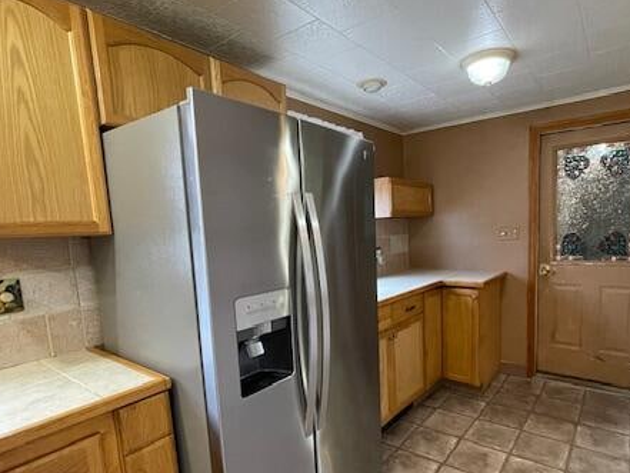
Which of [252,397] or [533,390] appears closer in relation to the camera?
[252,397]

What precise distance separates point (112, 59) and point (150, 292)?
827 mm

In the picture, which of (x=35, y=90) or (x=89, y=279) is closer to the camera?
(x=35, y=90)

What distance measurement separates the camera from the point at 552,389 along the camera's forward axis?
2.53 m

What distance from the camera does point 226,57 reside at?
81.1 inches

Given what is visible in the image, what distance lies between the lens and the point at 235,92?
70.6 inches

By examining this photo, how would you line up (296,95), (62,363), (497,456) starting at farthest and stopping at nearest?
(296,95) → (497,456) → (62,363)

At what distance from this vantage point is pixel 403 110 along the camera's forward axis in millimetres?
2888

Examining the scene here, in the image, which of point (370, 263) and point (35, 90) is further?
point (370, 263)

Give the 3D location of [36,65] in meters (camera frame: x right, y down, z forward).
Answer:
(-0.84, -0.52, 1.33)

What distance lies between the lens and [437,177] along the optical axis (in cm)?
326

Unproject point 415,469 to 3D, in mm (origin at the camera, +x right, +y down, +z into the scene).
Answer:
(548, 1262, 1847)

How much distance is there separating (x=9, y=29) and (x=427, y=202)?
2728 mm

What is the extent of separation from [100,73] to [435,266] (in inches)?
108

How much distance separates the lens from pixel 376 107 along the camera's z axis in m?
2.84

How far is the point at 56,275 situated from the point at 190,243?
0.81 m

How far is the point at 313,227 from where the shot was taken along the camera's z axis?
132 cm

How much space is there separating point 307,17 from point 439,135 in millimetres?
1963

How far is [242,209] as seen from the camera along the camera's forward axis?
117 centimetres

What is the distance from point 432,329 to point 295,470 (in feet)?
5.11

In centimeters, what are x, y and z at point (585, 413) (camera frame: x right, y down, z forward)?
(182, 119, 216)

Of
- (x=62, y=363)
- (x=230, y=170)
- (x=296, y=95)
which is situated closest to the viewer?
(x=230, y=170)

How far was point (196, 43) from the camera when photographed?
190 centimetres
